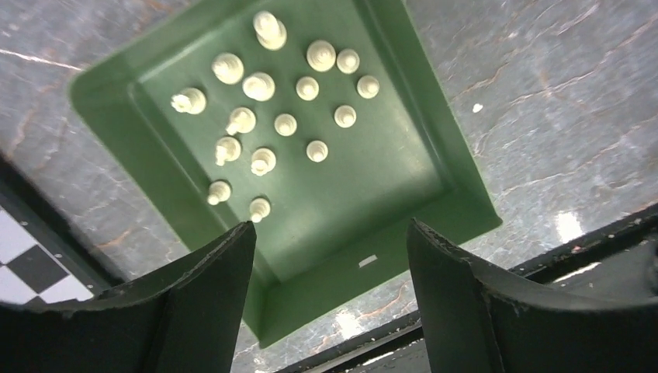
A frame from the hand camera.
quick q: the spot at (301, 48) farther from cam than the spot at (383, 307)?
No.
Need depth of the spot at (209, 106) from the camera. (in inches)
9.4 inches.
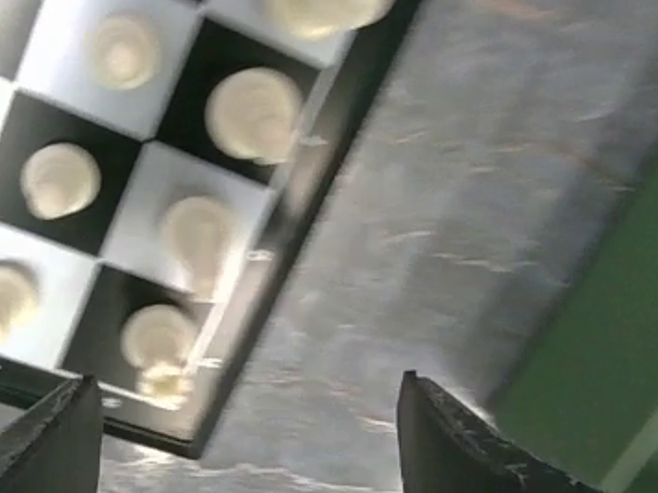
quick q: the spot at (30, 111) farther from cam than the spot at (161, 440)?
No.
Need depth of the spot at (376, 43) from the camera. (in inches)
7.5 inches.
